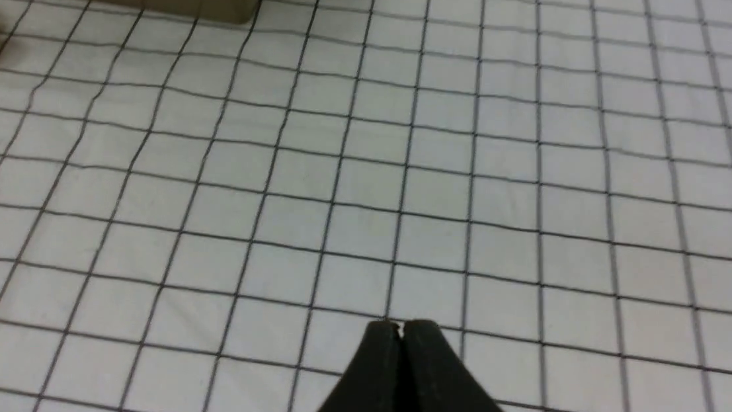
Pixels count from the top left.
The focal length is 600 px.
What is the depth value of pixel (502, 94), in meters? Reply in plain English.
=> Close to 0.44 m.
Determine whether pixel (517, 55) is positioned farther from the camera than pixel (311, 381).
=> yes
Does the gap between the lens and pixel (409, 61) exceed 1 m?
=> no
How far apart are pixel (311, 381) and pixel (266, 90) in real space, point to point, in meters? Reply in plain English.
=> Estimated: 0.23 m.
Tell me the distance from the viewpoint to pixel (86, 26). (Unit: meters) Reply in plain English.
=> Looks like 0.54 m.
